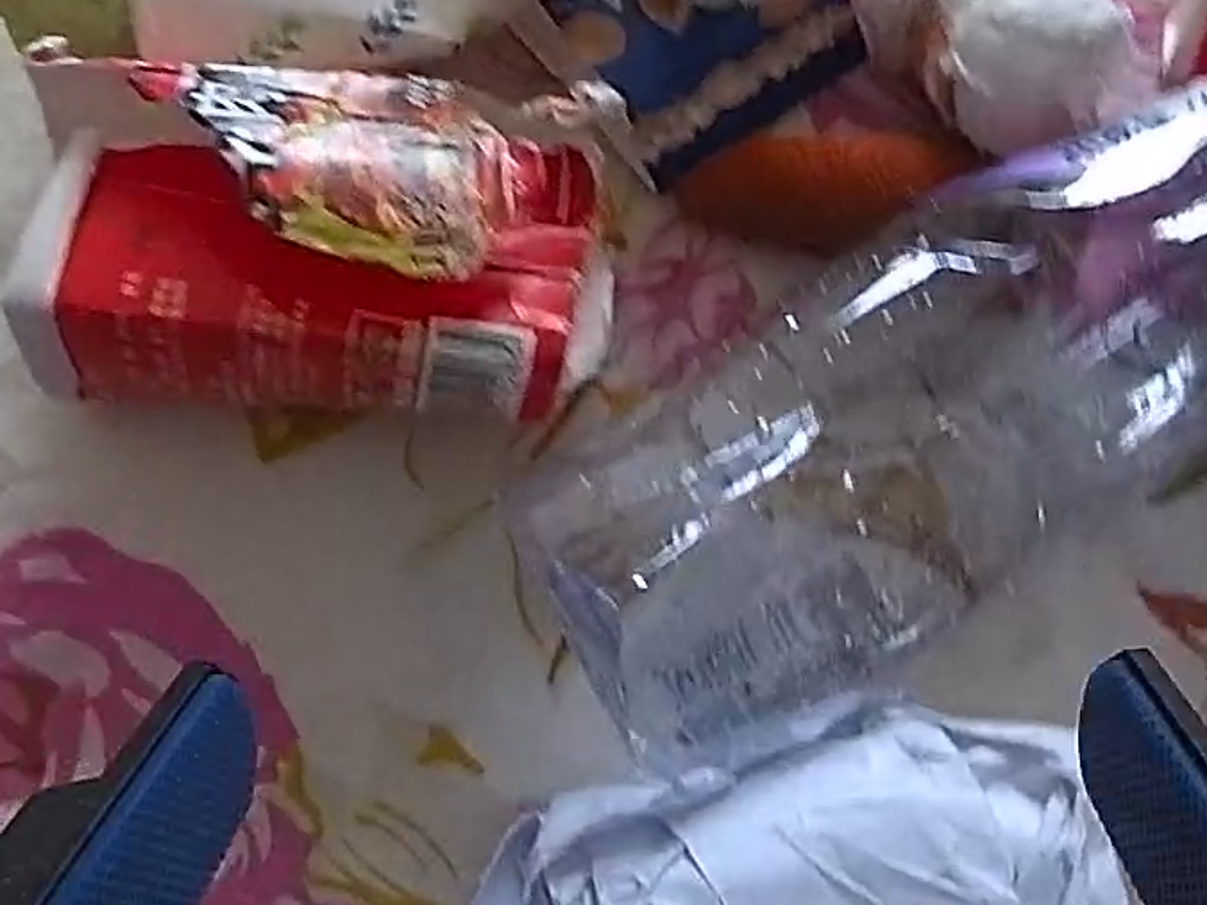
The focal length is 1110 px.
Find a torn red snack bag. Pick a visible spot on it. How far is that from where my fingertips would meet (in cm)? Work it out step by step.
Where the fingertips would meet: at (667, 666), depth ≈ 13.1 cm
Torn red snack bag: at (238, 231), depth ≈ 15.6 cm
Forward = object depth − fingertip depth = 15.6 − 13.1 = 2.5 cm
Right of the fingertips ≈ -6.4 cm
Down from the fingertips ≈ -5.7 cm
Total distance = √(forward² + right² + down²) = √(2.5² + (-6.4)² + (-5.7)²) = 8.9 cm
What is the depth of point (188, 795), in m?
0.09
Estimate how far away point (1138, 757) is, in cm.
9.6
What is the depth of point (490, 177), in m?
0.16
